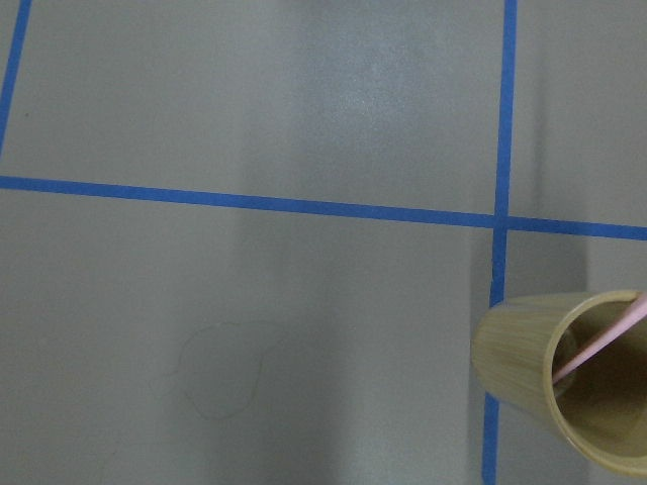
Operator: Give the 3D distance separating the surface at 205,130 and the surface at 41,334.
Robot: 0.199 m
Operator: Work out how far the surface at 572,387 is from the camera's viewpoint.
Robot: 0.320 m
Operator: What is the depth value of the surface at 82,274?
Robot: 0.358 m
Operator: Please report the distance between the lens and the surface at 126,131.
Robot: 0.372 m
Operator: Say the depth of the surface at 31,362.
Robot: 0.350 m
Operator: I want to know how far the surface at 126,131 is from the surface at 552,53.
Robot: 0.341 m
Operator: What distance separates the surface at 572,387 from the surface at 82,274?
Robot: 0.365 m
